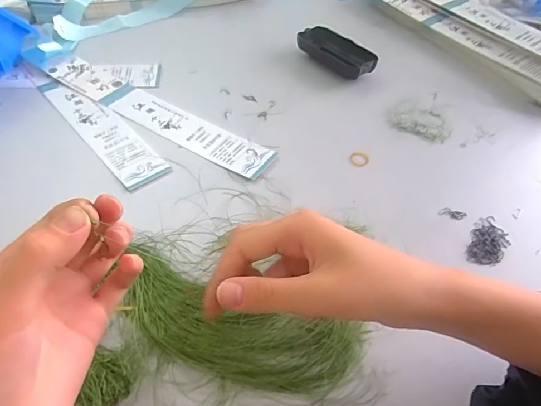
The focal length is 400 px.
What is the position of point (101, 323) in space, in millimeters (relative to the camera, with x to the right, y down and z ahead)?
(-94, 67, 223)

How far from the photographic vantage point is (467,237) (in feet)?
1.18

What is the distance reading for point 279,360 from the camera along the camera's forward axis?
27.8 cm

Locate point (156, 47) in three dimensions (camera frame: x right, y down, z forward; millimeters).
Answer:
(-150, -206, 533)

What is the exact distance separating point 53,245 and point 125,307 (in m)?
0.14

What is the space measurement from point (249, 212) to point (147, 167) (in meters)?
0.11

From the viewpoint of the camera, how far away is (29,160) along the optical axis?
396mm

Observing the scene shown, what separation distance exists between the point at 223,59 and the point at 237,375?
0.41 meters

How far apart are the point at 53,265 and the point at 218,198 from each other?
0.21 metres

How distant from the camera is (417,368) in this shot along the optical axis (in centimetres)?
27.4

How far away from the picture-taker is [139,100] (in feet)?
1.53

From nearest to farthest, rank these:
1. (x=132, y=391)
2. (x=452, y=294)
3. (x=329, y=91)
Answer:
(x=452, y=294)
(x=132, y=391)
(x=329, y=91)

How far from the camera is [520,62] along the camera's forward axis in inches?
20.37

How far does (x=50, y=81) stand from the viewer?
477 millimetres

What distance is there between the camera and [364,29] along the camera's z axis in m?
0.60

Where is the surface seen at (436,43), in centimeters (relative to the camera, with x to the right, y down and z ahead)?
(23.3, -22.4, 57.0)

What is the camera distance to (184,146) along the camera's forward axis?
419 mm

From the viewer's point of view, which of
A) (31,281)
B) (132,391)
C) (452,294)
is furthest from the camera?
(132,391)

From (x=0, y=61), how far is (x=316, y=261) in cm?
46.0

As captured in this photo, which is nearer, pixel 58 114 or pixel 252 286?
pixel 252 286

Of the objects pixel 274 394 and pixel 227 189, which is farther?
pixel 227 189

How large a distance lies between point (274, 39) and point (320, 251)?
452mm

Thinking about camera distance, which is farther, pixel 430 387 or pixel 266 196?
pixel 266 196
